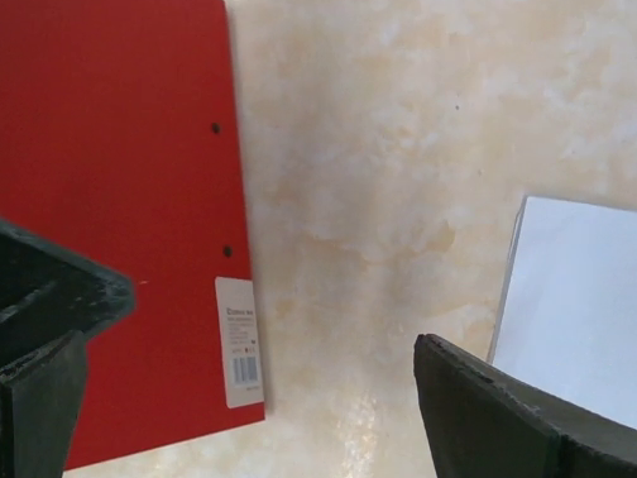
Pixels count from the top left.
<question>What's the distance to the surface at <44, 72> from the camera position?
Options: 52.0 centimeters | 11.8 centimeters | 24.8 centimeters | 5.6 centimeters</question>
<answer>24.8 centimeters</answer>
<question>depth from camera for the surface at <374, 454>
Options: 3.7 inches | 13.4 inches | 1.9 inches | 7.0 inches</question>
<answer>13.4 inches</answer>
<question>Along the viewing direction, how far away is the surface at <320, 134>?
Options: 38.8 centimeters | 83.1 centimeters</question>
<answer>38.8 centimeters</answer>
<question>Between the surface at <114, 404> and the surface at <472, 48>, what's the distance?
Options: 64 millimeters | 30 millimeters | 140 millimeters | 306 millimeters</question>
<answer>306 millimeters</answer>
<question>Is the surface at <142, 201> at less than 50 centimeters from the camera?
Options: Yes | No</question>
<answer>Yes</answer>
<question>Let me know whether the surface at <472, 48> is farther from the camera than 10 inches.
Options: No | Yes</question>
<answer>Yes</answer>
